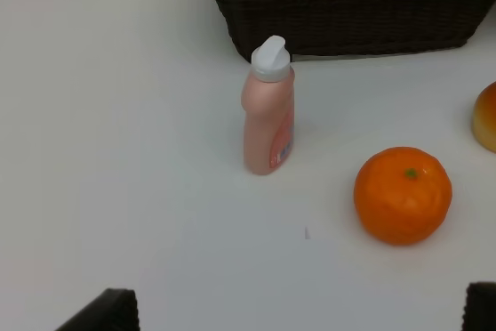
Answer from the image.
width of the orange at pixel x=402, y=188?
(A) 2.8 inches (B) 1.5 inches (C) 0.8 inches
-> A
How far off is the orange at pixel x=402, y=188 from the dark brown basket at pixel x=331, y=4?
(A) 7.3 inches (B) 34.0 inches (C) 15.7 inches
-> A
